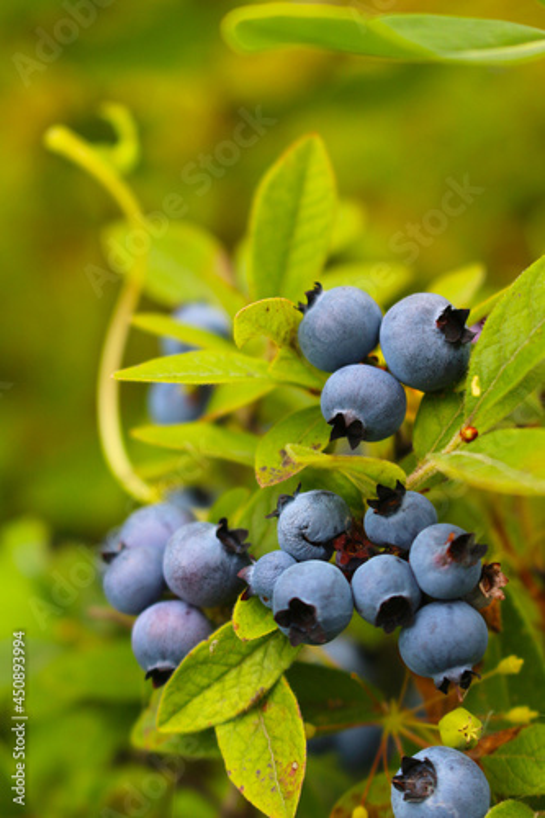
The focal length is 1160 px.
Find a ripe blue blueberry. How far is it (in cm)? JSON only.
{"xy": [426, 342], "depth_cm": 11.0}
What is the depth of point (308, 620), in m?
0.105
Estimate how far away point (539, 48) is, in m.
0.122
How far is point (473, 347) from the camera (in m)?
0.113
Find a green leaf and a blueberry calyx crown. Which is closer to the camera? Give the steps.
Green leaf: pixel (292, 221), depth ≈ 13.8 cm
Blueberry calyx crown: pixel (416, 779), depth ≈ 10.4 cm
Compare the depths: 10.4 < 13.8
Closer to the camera: blueberry calyx crown
